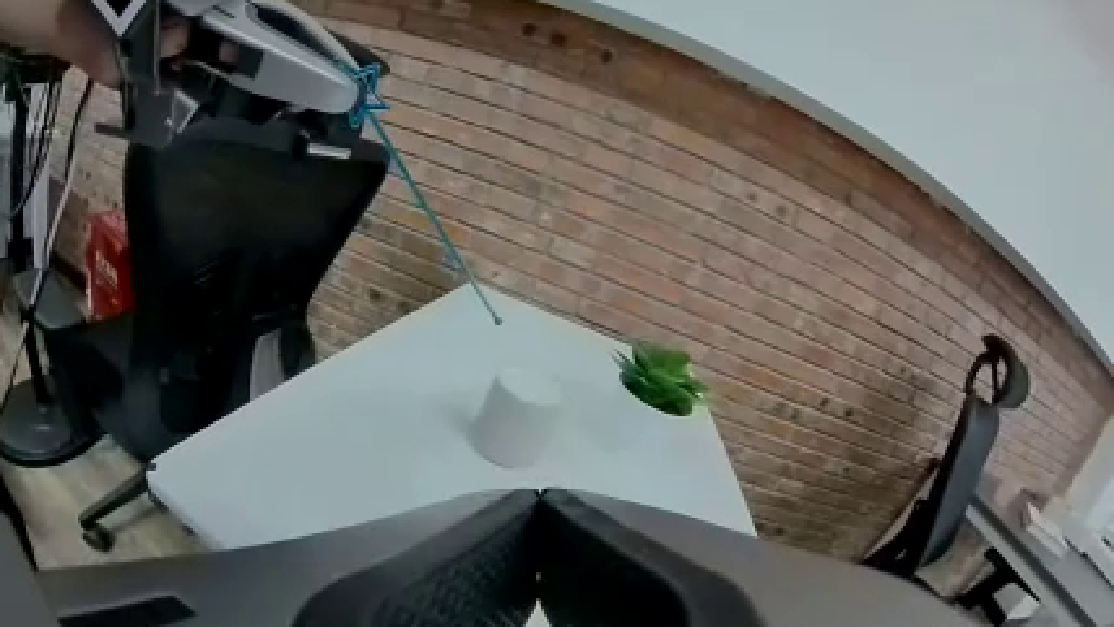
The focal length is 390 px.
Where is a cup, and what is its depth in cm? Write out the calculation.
Location: (521, 414)
Endpoints: (482, 401), (550, 434)
Apparent span = √((550 - 482)² + (434 - 401)²) = 76 px
Actual span ≈ 8.2 cm
Depth = focal length · actual span / apparent span = 390 · 8.2 / 76 = 42.1 cm
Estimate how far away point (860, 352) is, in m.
0.941
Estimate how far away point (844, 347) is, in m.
0.943
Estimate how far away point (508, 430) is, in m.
0.411
